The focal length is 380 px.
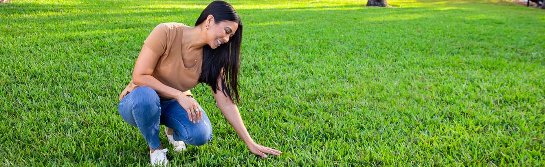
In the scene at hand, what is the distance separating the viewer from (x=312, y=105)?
129 inches

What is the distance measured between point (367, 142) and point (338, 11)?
10.2 metres

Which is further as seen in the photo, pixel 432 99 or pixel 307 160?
pixel 432 99

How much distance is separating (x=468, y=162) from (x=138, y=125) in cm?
201

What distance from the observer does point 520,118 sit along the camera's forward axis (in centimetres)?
313

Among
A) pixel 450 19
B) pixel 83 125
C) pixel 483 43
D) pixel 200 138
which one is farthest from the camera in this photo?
pixel 450 19

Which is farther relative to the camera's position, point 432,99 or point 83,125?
point 432,99

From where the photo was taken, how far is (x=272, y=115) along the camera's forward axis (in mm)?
3062

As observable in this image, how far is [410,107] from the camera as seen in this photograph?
3305 mm

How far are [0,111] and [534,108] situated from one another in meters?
4.40

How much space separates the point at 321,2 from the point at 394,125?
1391 centimetres

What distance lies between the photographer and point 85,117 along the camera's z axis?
112 inches

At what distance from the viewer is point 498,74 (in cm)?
453

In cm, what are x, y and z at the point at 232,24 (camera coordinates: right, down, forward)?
(-22, -32, 204)

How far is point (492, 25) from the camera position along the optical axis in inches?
376

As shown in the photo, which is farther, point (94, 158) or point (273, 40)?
point (273, 40)

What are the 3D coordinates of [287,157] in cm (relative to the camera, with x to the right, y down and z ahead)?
(9, 47, 240)

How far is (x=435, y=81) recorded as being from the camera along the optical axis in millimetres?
4180

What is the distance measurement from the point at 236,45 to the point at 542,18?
13.8 m

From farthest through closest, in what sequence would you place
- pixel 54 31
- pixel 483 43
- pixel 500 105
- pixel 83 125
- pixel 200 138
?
pixel 483 43
pixel 54 31
pixel 500 105
pixel 83 125
pixel 200 138

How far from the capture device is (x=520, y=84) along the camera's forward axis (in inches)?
161

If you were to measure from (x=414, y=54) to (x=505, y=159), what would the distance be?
3.31 metres

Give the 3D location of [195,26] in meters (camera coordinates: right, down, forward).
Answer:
(-0.46, -0.34, 2.25)
